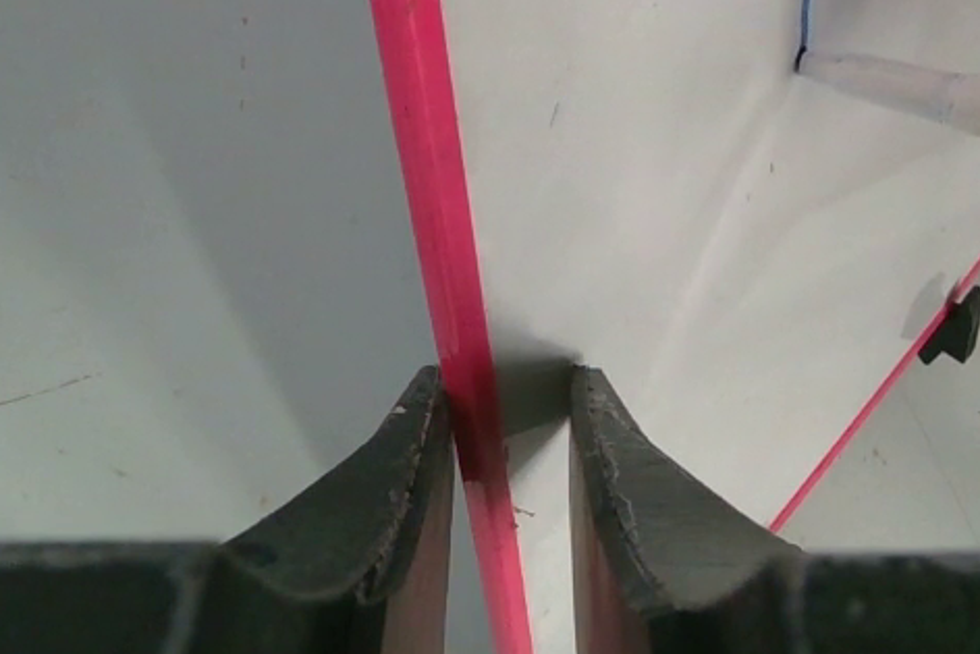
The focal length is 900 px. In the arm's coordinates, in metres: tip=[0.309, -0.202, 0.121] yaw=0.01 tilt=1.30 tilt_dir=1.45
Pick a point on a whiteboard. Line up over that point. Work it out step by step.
Whiteboard: pixel (638, 196)
Where the gripper would land: (517, 393)
Offset right in the image ≈ 0.011 m
Offset up in the image ≈ 0.029 m
Image right, in the arm's axes = (cos(yaw), sin(yaw)) = (cos(0.01), sin(0.01)) = (1.000, 0.010)
Image up, in the arm's axes = (-sin(yaw), cos(yaw)) = (-0.010, 1.000)
Move = offset right × image right + offset up × image up = 0.011 × (1.000, 0.010) + 0.029 × (-0.010, 1.000) = (0.011, 0.029) m
New position = tip + move = (0.309, -0.202) + (0.011, 0.029) = (0.320, -0.173) m
Length of the move = √(0.011² + 0.029²) = 0.031 m
Lined up already (within 0.02 m)? 0.031 ≥ 0.02, so no
